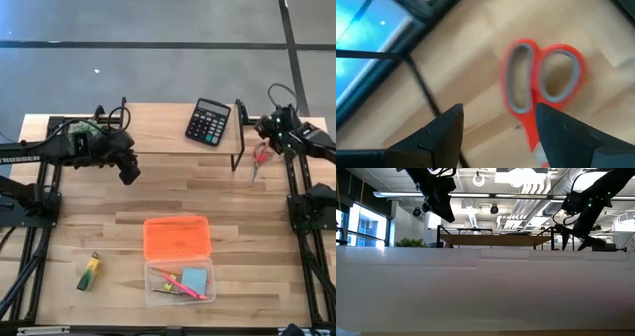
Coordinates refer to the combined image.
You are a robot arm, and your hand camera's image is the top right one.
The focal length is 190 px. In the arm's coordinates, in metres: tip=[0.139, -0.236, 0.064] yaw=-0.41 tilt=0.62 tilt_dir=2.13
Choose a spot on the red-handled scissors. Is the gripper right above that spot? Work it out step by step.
Red-handled scissors: at (541, 81)
Going straight down, the gripper lands at: (534, 97)
Gap right in the image ≈ 0.007 m
Gap up in the image ≈ 0.015 m
Image right, in the arm's axes = (cos(yaw), sin(yaw)) = (cos(-0.41), sin(-0.41)) = (0.917, -0.399)
Image up, in the arm's axes = (-sin(yaw), cos(yaw)) = (0.399, 0.917)
Move = gap right × image right + gap up × image up = 0.007 × (0.917, -0.399) + 0.015 × (0.399, 0.917) = (0.012, 0.011) m
New position = tip + move = (0.139, -0.236) + (0.012, 0.011) = (0.151, -0.225) m
Length of the move = √(0.012² + 0.011²) = 0.016 m
Lined up (within 0.02 m)? 0.016 < 0.02, so yes
